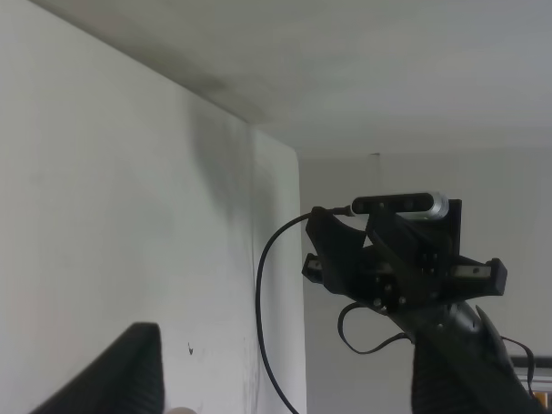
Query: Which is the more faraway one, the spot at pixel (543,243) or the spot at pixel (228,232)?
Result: the spot at pixel (543,243)
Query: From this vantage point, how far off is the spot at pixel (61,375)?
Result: 28.9 centimeters
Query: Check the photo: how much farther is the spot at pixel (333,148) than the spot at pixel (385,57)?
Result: 36.1 centimeters
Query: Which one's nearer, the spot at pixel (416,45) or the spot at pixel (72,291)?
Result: the spot at pixel (72,291)
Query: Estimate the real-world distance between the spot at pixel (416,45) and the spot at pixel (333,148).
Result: 38.8 centimeters
